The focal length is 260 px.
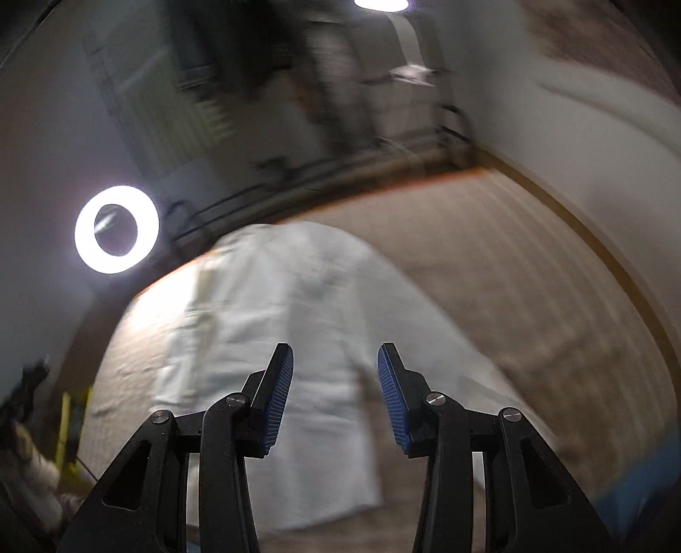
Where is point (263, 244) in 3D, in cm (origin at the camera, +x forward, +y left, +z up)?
(50.0, 14.2, 7.2)

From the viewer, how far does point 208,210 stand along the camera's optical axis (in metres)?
1.233

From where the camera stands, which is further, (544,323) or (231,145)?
(231,145)

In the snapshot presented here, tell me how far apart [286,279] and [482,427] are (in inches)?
14.14

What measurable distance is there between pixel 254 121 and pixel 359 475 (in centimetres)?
147.4

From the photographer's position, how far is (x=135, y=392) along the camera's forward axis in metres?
0.350

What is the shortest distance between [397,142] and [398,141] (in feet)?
0.051

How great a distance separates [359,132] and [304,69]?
28.3 centimetres

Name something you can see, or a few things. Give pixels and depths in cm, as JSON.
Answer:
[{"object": "shirt", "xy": [297, 306], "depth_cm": 34.1}]

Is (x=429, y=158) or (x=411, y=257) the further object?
(x=429, y=158)

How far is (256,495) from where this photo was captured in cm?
18.1

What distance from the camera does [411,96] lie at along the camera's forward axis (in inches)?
42.96

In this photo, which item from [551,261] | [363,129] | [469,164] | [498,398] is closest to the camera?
[498,398]

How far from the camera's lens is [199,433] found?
0.063m

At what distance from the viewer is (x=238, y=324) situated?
0.361 m

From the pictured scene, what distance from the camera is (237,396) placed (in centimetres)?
7.8

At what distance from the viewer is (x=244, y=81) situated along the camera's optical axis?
576 millimetres

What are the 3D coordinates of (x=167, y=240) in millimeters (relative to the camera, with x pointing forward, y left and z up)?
(1058, 800, 195)
